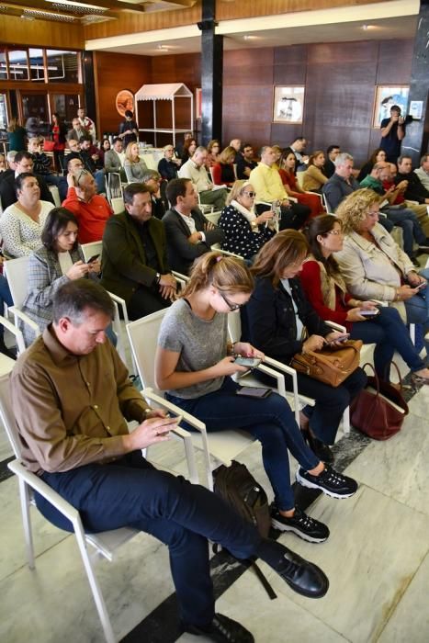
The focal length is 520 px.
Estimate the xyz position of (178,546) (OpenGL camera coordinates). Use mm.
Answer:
(-112, -702, -1618)

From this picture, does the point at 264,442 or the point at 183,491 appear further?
the point at 264,442

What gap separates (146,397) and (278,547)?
0.74 metres

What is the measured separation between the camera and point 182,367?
2.12 metres

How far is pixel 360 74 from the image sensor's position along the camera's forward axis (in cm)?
986

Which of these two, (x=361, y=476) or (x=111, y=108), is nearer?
(x=361, y=476)

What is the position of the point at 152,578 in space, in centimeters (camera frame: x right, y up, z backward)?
(-23, -96, -194)

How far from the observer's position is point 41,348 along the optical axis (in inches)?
62.2

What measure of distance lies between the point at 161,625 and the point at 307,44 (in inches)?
433

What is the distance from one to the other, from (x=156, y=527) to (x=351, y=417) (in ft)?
5.13

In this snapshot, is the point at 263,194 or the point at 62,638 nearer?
the point at 62,638

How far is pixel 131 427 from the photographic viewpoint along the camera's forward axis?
2.78 metres

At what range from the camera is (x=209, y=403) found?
2139mm

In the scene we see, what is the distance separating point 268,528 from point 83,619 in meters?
0.76

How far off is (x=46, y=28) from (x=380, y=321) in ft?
38.2

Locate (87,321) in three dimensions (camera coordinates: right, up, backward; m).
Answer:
(-0.38, 0.00, -1.56)

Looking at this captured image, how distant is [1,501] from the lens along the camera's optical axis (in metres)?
2.29

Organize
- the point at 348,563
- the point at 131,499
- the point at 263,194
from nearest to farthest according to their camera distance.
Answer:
the point at 131,499 → the point at 348,563 → the point at 263,194

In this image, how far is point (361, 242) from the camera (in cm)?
347

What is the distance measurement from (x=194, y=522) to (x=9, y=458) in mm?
1380

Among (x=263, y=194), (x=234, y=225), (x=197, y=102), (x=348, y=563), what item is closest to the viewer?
(x=348, y=563)

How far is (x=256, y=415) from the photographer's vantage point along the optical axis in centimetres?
209

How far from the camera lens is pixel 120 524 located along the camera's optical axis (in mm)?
1604
